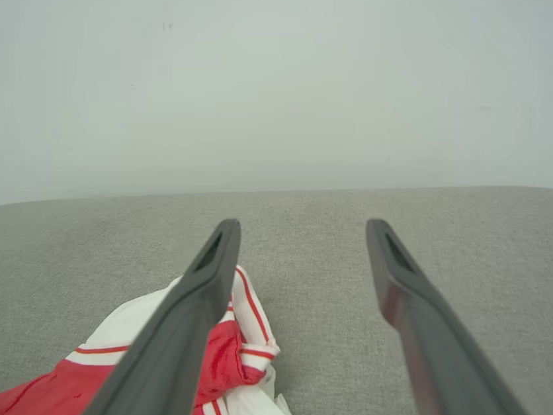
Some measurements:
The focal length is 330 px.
Q: Guess how far point (409, 408) is from the lens. (Unit: cm) No need to be exact. Use a full sentence.
A: Looking through the camera, point (409, 408) is about 22 cm away.
Q: What's the depth of point (161, 181) in this frame? (Unit: cm) No need to be exact. Use a full sentence.
A: The range from the camera to point (161, 181) is 73 cm.
Q: Please compute the straight-line distance between point (49, 173) and point (161, 181). (Unit: cm) No need to be exact. Use a full sentence.
A: The actual distance between point (49, 173) and point (161, 181) is close to 29 cm.
Q: Ranking point (120, 30) and point (146, 354) by distance from the camera, which comes out farther? Use a full sentence.
A: Comparing point (146, 354) and point (120, 30), the more distant object is point (120, 30).
Q: Point (49, 173) — depth? (Unit: cm) No need to be exact. Use a full sentence.
A: The camera's distance to point (49, 173) comes out to 79 cm.
Q: Find the distance between point (430, 61) and the camera. (Unit: cm) No need to be exact. Use a full sentence.
A: Along the camera's viewing axis, point (430, 61) is 51 cm out.
Q: How far apart, point to point, are point (430, 61) and point (200, 167)? (Unit: cm) No need to be exact. Use a full sentence.
A: From point (430, 61) to point (200, 167) it is 48 cm.
Q: Say how far point (409, 408) is from point (120, 30). (Unit: cm) No need to be exact. Use a full sentence.
A: The straight-line distance between point (409, 408) and point (120, 30) is 68 cm.
